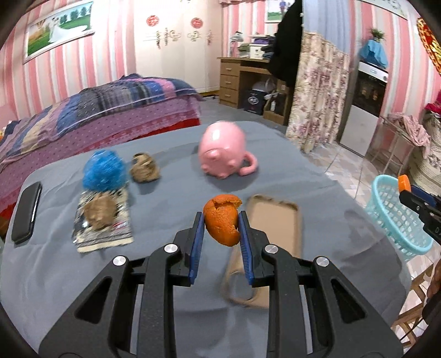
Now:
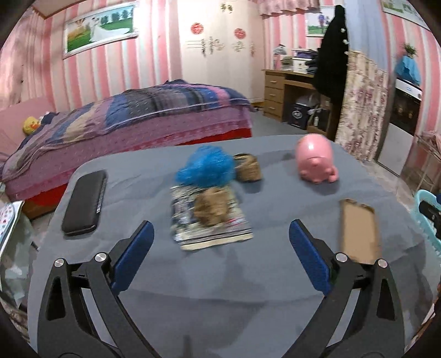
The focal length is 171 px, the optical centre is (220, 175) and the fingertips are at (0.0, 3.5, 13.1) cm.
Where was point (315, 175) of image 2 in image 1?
[218, 169]
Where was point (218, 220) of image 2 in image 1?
[101, 225]
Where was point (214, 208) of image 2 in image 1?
[93, 214]
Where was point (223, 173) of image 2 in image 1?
[113, 177]
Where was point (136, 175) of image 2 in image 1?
[61, 183]
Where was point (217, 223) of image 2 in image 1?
[103, 227]
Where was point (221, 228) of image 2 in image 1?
[106, 232]
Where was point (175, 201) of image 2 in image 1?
[79, 207]
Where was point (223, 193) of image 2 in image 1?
[103, 198]
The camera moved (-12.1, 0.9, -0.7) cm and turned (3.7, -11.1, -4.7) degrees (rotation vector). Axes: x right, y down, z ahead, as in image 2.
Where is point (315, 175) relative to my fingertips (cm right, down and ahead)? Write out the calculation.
Match in image 1: (218, 169)
Lens distortion: too large to triangulate
Estimated depth ≈ 26.7 cm
Right of the camera ≈ 16.7 cm
Down from the camera ≈ 0.0 cm
Offset = (right, down, depth) - fingertips = (16.7, 0.0, 26.7) - (0.0, 3.5, 13.1) = (16.7, -3.5, 13.6) cm
Between the fingers? no
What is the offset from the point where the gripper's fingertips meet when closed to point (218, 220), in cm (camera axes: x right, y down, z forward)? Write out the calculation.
Match in image 1: (101, 225)
Lens distortion: too large to triangulate
Estimated depth ≈ 20.5 cm
Right of the camera ≈ -0.2 cm
Down from the camera ≈ 5.6 cm
Offset = (right, down, depth) - fingertips = (-0.2, 5.6, 20.5) - (0.0, 3.5, 13.1) = (-0.2, 2.1, 7.4) cm
Between the fingers? no
